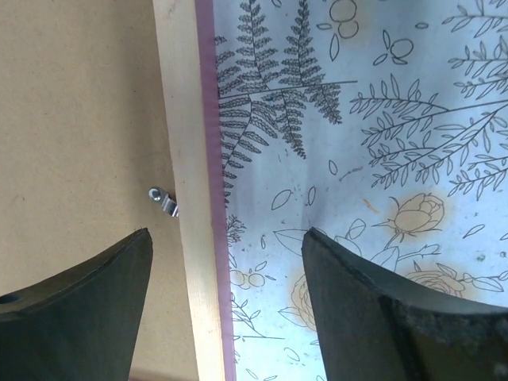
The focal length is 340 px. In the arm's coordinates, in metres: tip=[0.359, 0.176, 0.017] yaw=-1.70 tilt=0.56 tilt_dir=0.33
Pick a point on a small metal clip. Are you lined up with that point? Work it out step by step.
Small metal clip: at (163, 200)
Going straight down, the gripper lands at: (234, 222)
Error right in the picture ~ -0.034 m
Error up in the picture ~ 0.009 m
Picture right, in the arm's axes = (cos(yaw), sin(yaw)) = (cos(-1.70), sin(-1.70)) = (-0.129, -0.992)
Picture up, in the arm's axes = (-sin(yaw), cos(yaw)) = (0.992, -0.129)
Move = error right * picture right + error up * picture up = -0.034 * (-0.129, -0.992) + 0.009 * (0.992, -0.129) = (0.013, 0.033) m
Goal = tip + move = (0.359, 0.176) + (0.013, 0.033) = (0.372, 0.209) m
Length of the move = sqrt(0.013**2 + 0.033**2) = 0.035 m
Lined up (within 0.02 m)? 0.035 >= 0.02, so no
